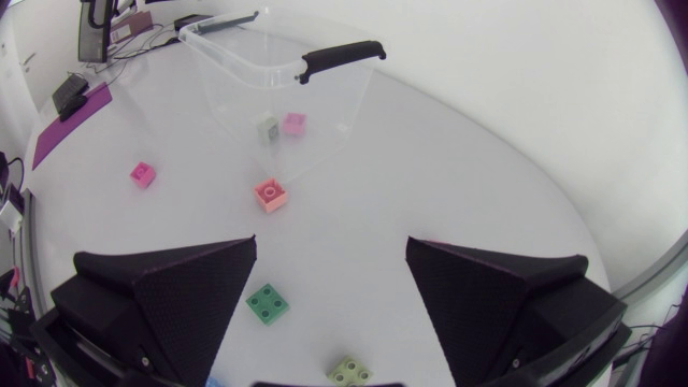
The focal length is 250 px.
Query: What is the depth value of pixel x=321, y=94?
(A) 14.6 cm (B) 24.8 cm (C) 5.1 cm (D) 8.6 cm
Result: (B) 24.8 cm
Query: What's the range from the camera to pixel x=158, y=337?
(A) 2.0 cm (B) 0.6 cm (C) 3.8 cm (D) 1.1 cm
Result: (C) 3.8 cm
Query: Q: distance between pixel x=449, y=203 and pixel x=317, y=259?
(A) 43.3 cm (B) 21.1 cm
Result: (B) 21.1 cm
